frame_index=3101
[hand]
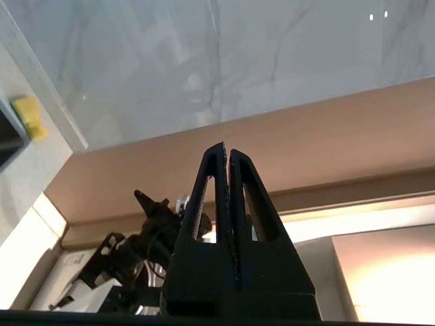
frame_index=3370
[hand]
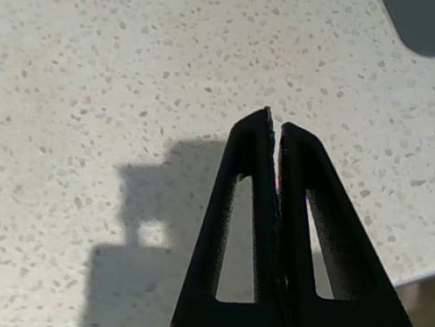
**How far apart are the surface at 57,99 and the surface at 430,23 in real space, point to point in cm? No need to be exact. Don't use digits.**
Twenty centimetres.

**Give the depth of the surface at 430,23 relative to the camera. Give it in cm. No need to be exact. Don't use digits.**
Thirty centimetres.

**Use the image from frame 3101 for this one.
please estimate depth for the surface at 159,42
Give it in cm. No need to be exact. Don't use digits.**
Sixty-four centimetres.

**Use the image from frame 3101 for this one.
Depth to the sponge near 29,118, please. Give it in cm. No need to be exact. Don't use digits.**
Sixty-six centimetres.

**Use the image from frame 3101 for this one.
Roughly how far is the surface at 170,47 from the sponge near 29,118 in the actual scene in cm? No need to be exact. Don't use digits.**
Thirty-seven centimetres.

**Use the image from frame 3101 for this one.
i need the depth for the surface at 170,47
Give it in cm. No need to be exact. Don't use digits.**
Sixty-five centimetres.

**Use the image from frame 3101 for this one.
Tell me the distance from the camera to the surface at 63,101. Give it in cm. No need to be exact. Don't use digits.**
Seventy-two centimetres.

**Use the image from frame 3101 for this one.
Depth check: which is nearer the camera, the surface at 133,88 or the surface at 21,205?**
The surface at 21,205.

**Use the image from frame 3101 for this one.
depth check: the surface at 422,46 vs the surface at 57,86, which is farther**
The surface at 57,86.

